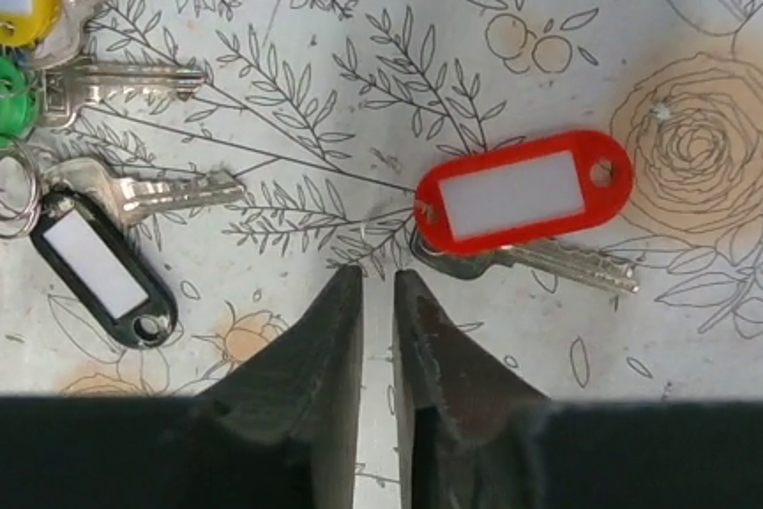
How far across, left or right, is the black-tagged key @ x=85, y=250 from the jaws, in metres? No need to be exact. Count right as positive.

-0.08

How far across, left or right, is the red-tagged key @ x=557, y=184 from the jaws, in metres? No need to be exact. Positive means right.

0.04

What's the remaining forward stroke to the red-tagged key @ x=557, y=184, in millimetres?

21

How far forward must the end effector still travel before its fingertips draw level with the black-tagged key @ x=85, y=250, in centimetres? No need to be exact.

2

